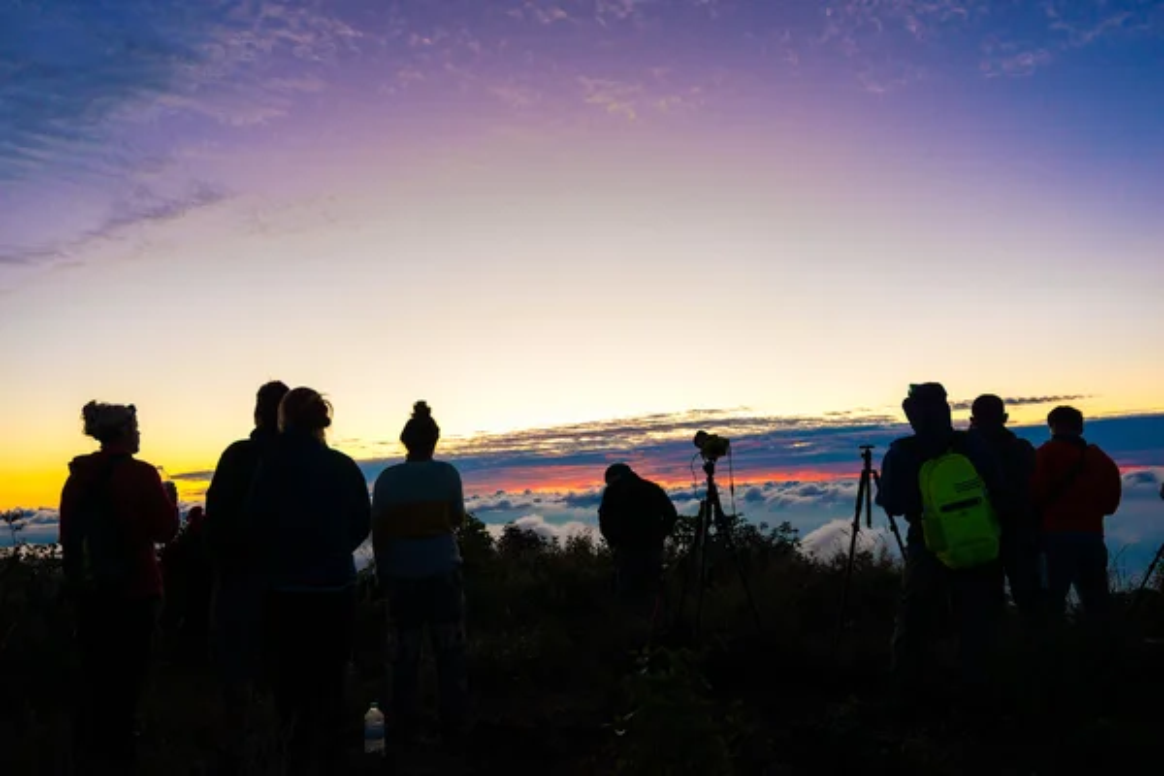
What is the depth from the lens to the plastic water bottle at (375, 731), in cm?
680.5
